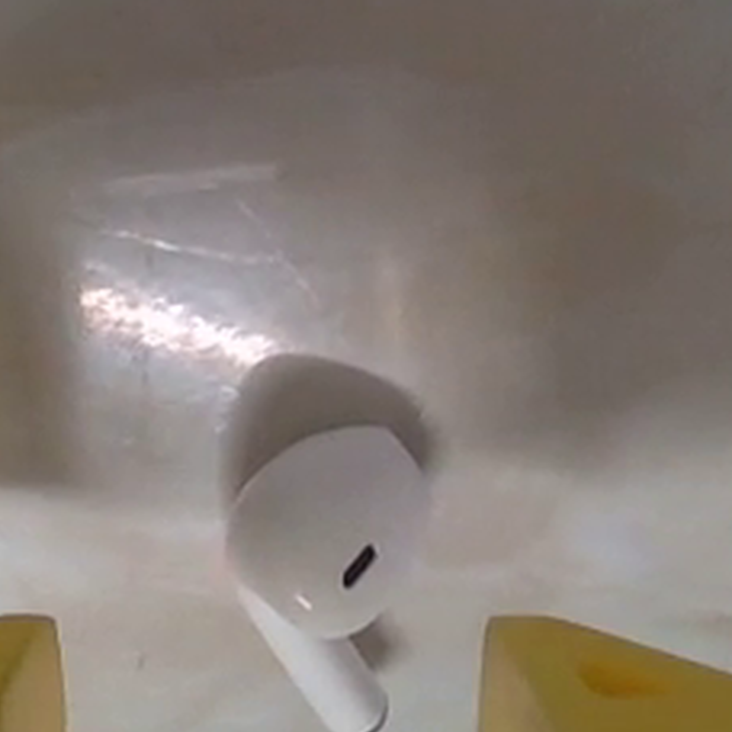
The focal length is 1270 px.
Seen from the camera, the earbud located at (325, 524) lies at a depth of 9.8 centimetres.
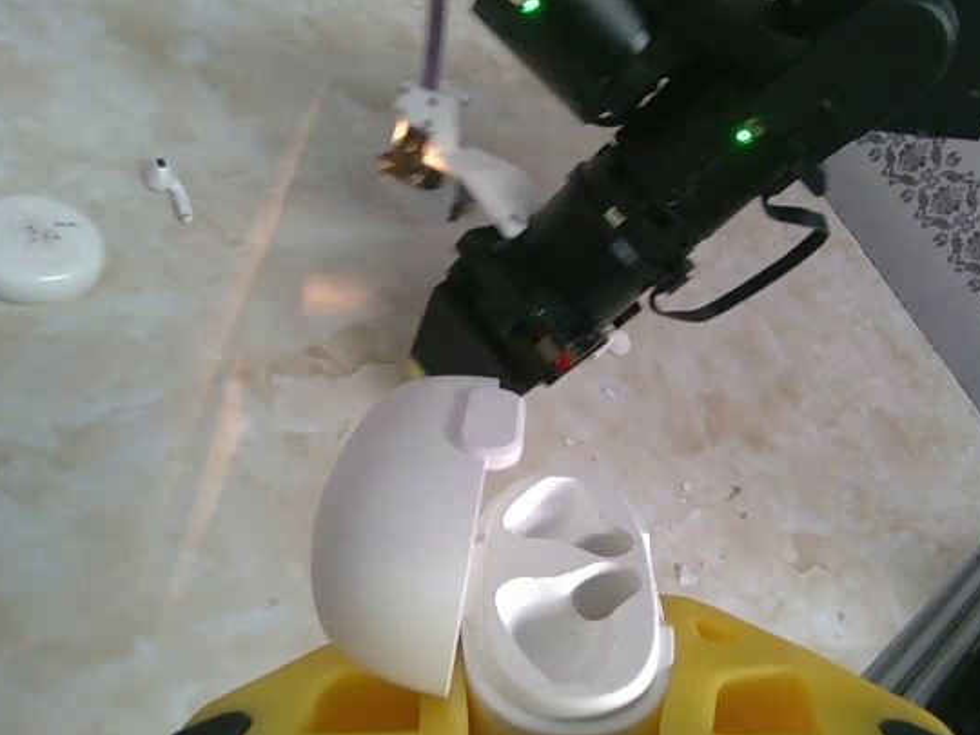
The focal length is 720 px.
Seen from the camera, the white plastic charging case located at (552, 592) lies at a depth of 7.2 centimetres.
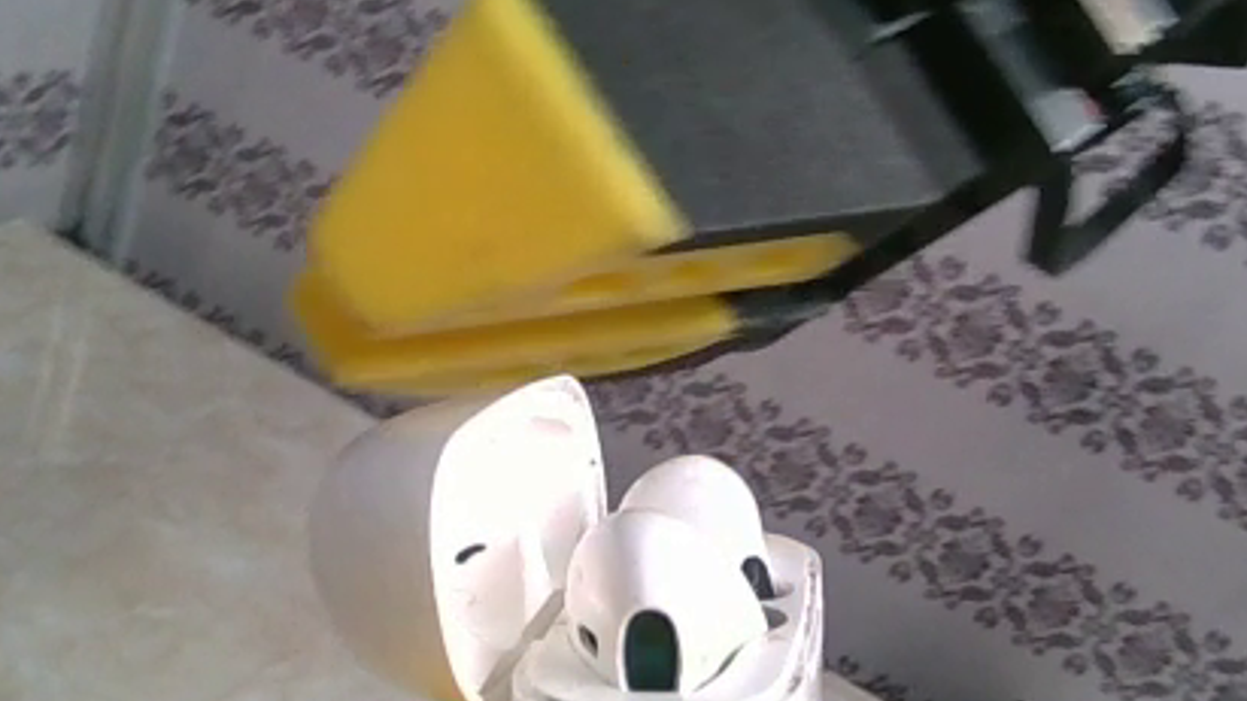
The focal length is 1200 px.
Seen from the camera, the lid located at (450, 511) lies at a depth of 8.3 centimetres.
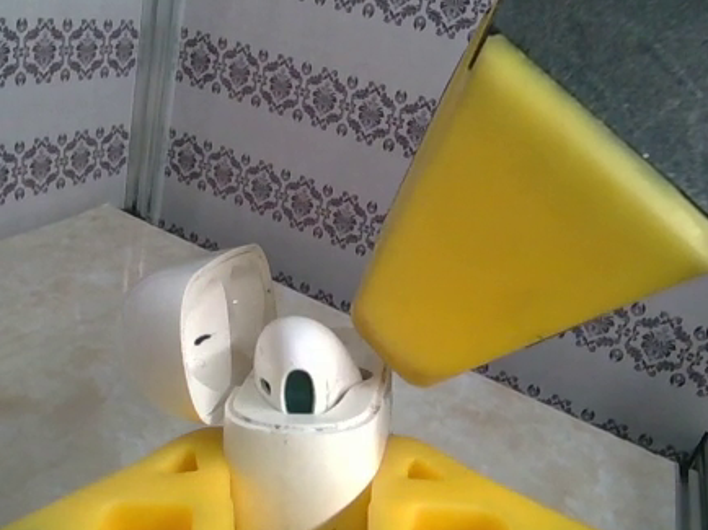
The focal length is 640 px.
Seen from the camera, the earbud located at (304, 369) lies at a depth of 7.8 centimetres.
